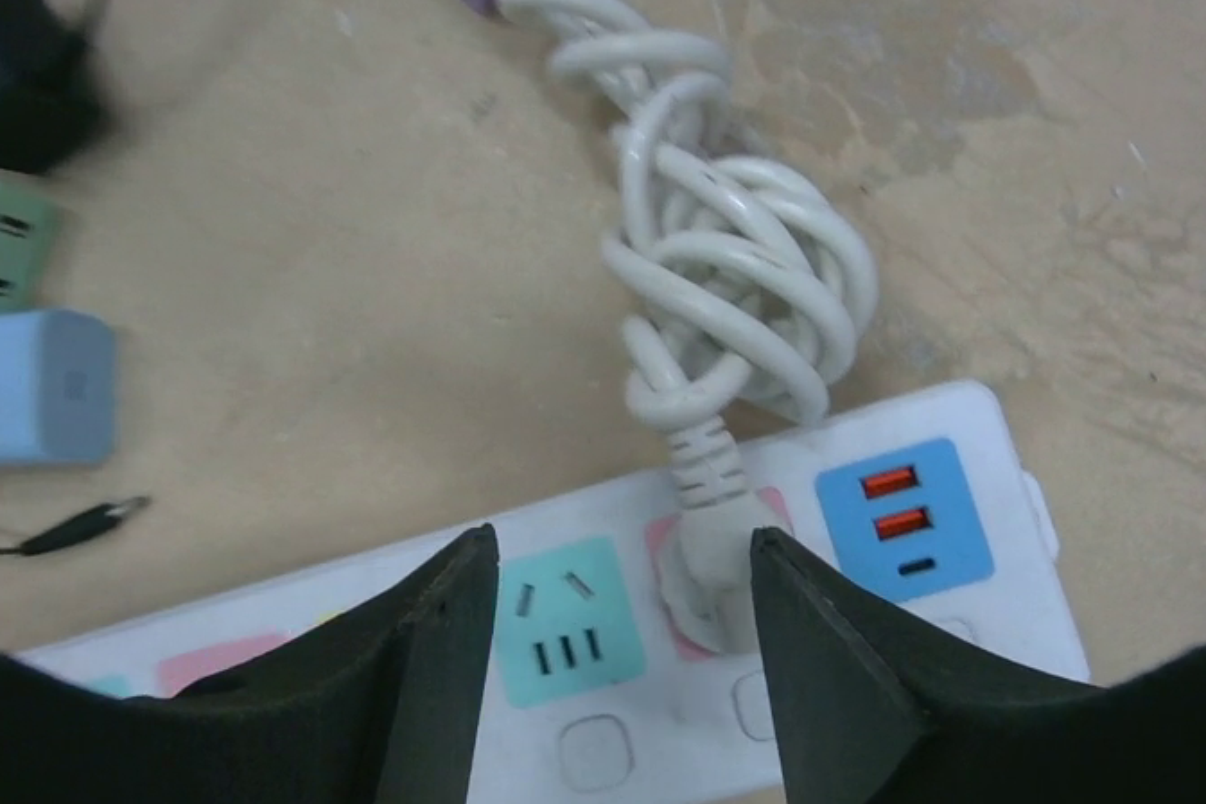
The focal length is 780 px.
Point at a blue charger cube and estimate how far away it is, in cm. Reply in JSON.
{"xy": [4, 388], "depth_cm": 20.3}
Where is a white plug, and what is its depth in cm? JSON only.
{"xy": [706, 575], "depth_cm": 15.6}
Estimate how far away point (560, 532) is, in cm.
18.6
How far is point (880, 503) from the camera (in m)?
0.181
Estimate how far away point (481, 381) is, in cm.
22.2
